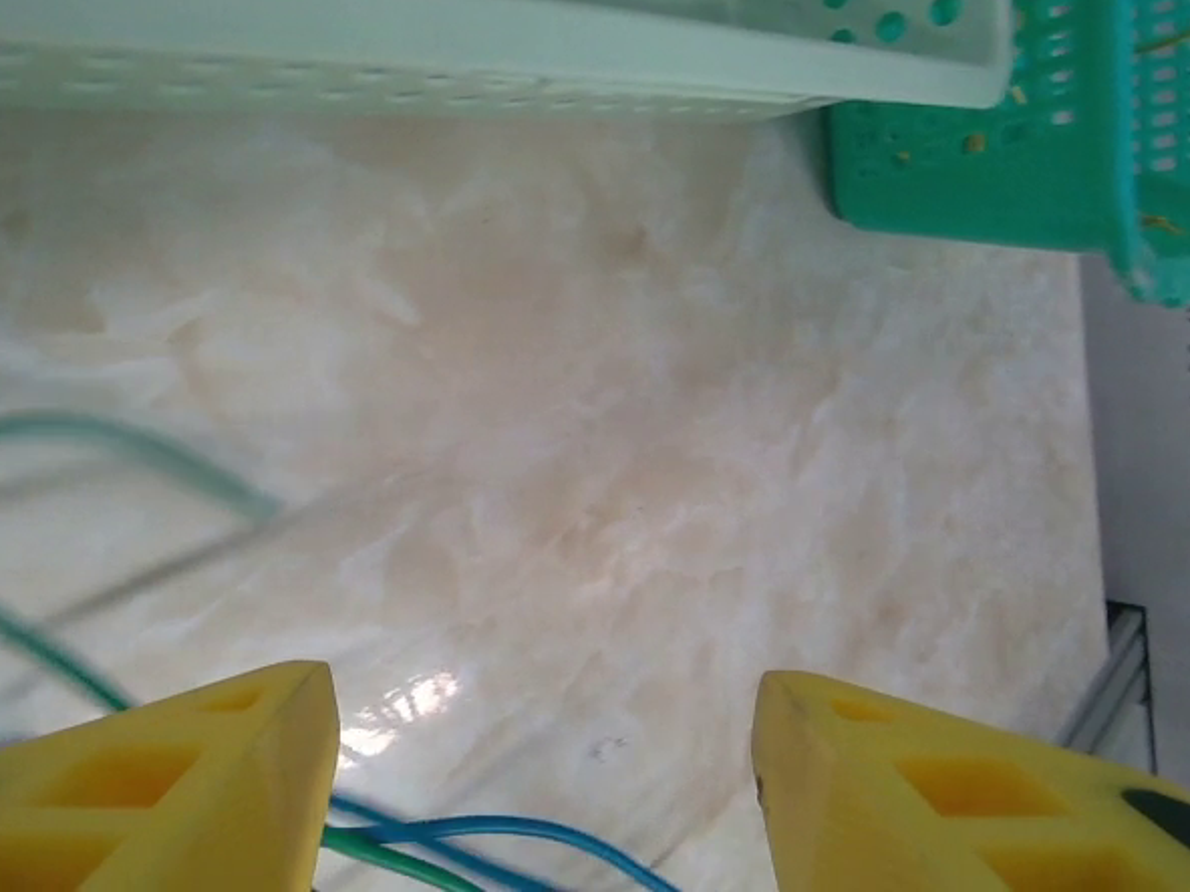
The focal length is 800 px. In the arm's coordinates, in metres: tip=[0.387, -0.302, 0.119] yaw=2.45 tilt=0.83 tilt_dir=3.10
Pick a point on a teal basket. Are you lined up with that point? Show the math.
Teal basket: at (1084, 162)
Spot straight below the gripper: (239, 575)
Gap right in the picture ≈ 0.190 m
Gap up in the picture ≈ 0.106 m
Picture right, in the arm's axes = (cos(yaw), sin(yaw)) = (cos(2.45), sin(2.45)) = (-0.770, 0.638)
Picture up, in the arm's axes = (-sin(yaw), cos(yaw)) = (-0.638, -0.770)
Move = gap right × picture right + gap up × picture up = 0.190 × (-0.770, 0.638) + 0.106 × (-0.638, -0.770) = (-0.214, 0.040) m
New position = tip + move = (0.387, -0.302) + (-0.214, 0.040) = (0.173, -0.262) m
Length of the move = √((-0.214)² + 0.040²) = 0.218 m
Lined up (within 0.02 m)? 0.218 ≥ 0.02, so no
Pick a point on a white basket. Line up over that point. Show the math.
White basket: at (395, 35)
Spot straight below the gripper: (239, 575)
Gap right in the picture ≈ -0.013 m, ignoring height (the point only appears right of the landing spot because of the viewpoint)
Gap up in the picture ≈ 0.081 m
Picture right, in the arm's axes = (cos(yaw), sin(yaw)) = (cos(2.45), sin(2.45)) = (-0.770, 0.638)
Picture up, in the arm's axes = (-sin(yaw), cos(yaw)) = (-0.638, -0.770)
Move = gap right × picture right + gap up × picture up = -0.013 × (-0.770, 0.638) + 0.081 × (-0.638, -0.770) = (-0.042, -0.071) m
New position = tip + move = (0.387, -0.302) + (-0.042, -0.071) = (0.345, -0.373) m
Length of the move = √((-0.042)² + (-0.071)²) = 0.082 m
Lined up before moving (within 0.02 m)? 0.082 ≥ 0.02, so no
